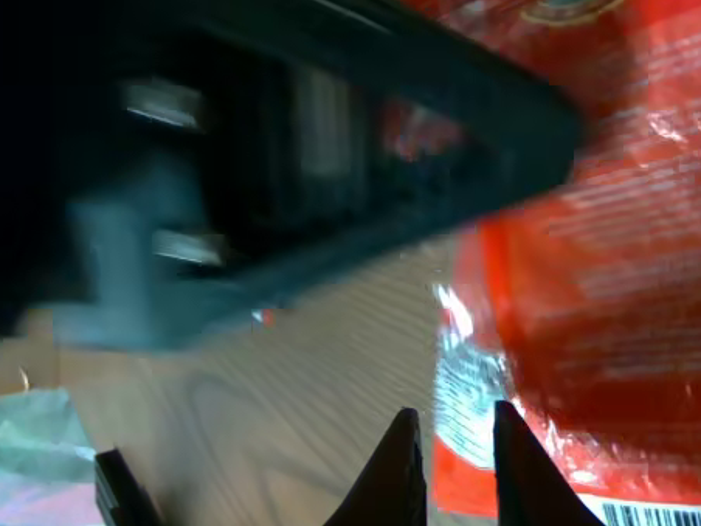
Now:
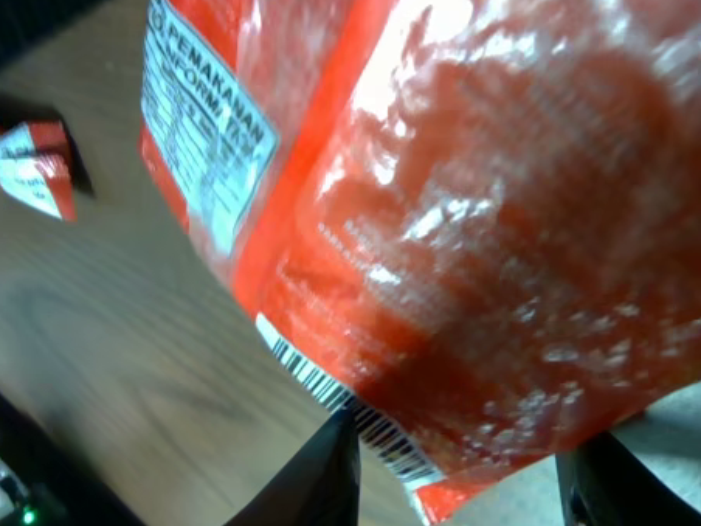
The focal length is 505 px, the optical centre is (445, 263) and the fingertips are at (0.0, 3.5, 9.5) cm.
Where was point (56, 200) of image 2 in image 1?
[262, 309]
